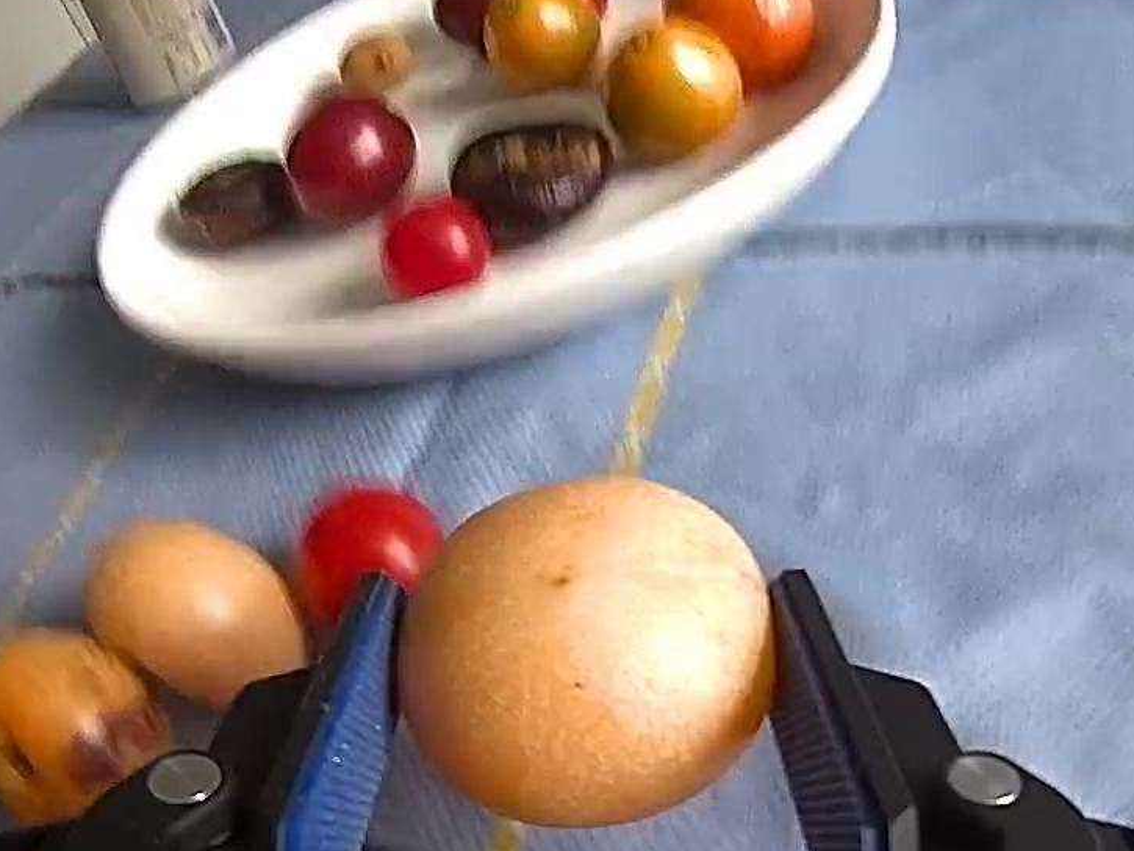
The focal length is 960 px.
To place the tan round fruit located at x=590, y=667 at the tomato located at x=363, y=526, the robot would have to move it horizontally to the left in the image.
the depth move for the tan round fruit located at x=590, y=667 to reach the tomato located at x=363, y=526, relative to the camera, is farther
